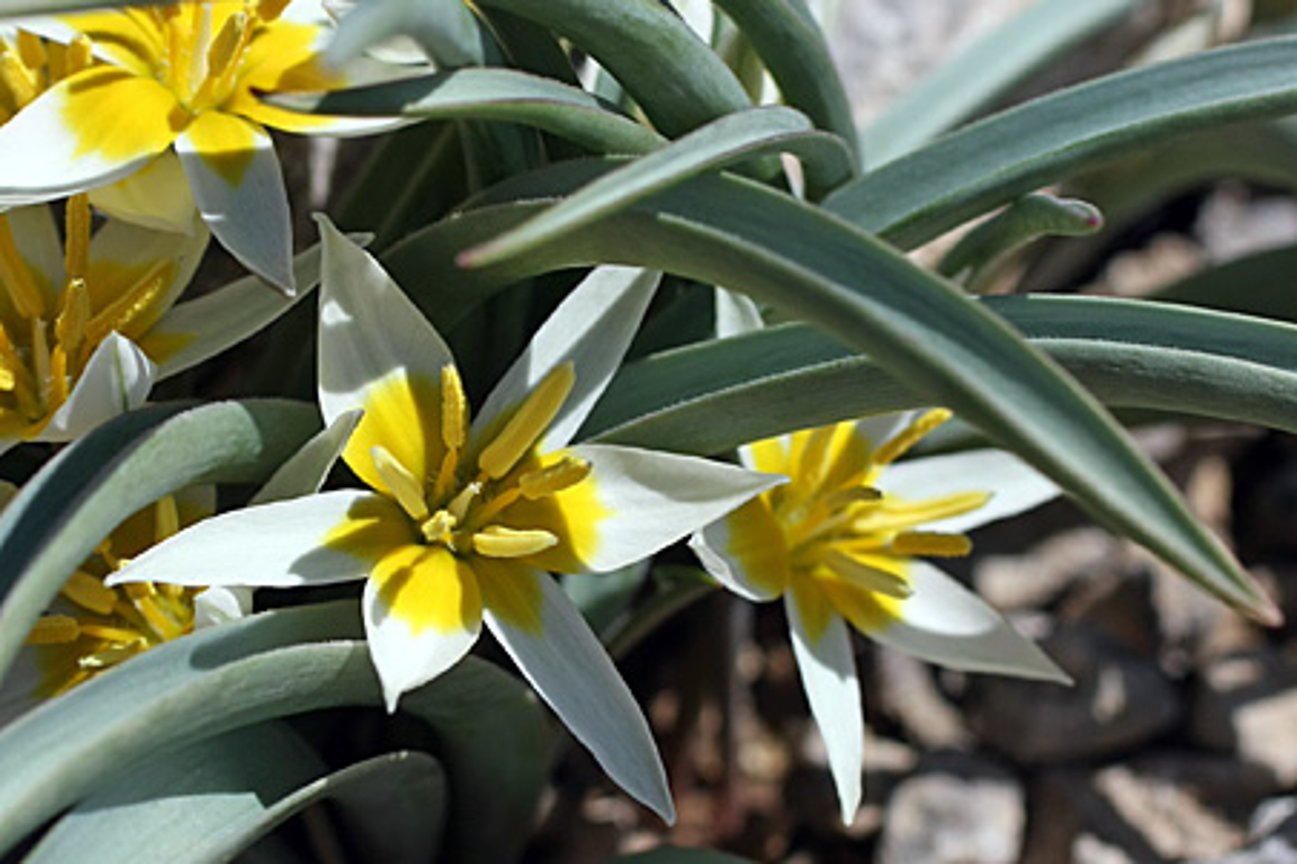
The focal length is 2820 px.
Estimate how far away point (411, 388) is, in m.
0.28
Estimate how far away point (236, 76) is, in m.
0.29
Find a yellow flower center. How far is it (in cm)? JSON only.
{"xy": [842, 523], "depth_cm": 30.1}
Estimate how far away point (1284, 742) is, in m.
0.39
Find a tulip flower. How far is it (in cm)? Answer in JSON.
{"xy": [472, 503], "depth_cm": 27.8}
